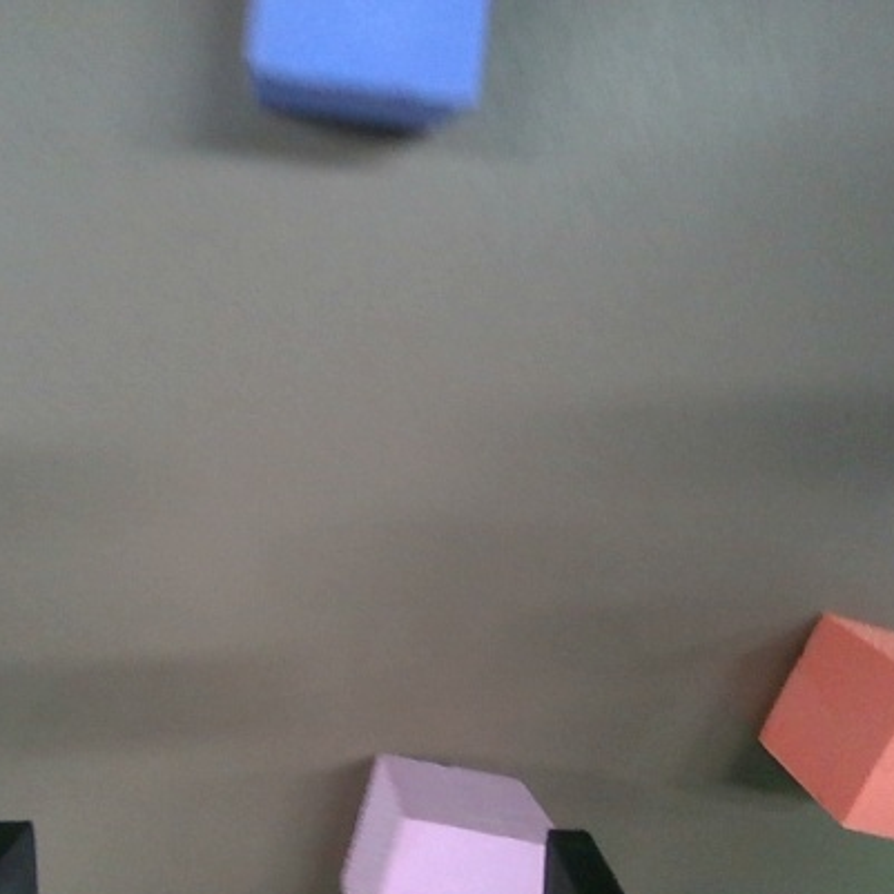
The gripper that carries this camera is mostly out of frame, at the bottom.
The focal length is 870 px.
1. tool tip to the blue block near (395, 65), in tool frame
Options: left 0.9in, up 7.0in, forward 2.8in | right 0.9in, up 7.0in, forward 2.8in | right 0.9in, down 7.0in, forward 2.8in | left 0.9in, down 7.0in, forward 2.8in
right 0.9in, up 7.0in, forward 2.8in
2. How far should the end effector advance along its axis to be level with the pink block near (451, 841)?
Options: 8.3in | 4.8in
4.8in
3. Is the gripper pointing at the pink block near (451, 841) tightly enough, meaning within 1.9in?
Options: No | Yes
No
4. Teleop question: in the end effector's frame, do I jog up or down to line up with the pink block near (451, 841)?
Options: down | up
down
